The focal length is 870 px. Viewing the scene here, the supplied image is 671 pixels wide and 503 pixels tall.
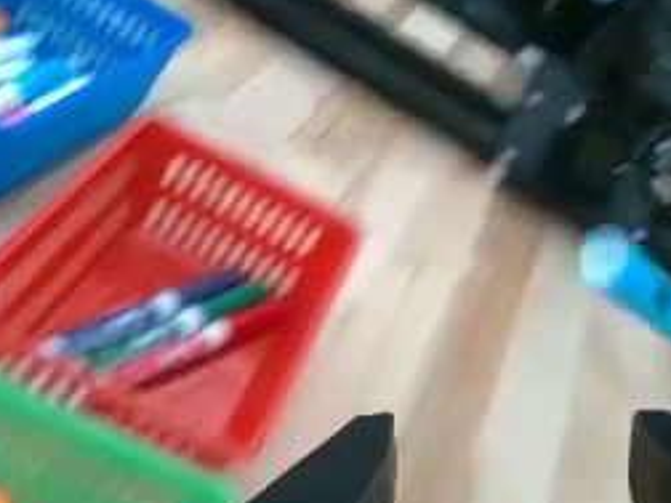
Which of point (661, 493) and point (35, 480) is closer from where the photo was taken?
point (661, 493)

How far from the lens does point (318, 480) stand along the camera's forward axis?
83 mm

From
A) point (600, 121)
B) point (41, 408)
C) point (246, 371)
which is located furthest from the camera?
point (600, 121)

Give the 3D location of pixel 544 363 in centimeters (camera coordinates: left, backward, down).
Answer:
(-12.0, -48.2, 6.4)

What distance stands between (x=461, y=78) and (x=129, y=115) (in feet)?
0.893

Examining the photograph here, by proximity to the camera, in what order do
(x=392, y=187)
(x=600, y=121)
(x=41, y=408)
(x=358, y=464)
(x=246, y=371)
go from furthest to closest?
(x=600, y=121)
(x=392, y=187)
(x=246, y=371)
(x=41, y=408)
(x=358, y=464)

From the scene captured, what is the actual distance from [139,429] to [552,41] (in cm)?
250.1

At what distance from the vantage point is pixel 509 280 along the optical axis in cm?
52.8

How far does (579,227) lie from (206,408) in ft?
1.120

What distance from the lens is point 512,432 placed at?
433 mm

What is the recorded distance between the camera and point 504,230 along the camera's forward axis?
567mm

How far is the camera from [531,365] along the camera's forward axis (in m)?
0.476

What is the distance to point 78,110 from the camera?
42.0cm

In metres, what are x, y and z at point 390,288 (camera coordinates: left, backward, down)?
(-0.031, -0.478, 0.021)

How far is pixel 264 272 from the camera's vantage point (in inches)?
16.77

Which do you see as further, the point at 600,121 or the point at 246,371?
the point at 600,121

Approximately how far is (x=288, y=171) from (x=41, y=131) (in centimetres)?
16.0

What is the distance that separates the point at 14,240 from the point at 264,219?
0.404 feet

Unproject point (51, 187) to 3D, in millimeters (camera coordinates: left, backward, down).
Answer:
(133, -432, -30)

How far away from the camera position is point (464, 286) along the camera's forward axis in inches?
19.92

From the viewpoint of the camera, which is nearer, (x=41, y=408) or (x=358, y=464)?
(x=358, y=464)

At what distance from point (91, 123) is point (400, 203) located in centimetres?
19.0

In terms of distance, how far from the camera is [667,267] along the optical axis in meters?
0.602
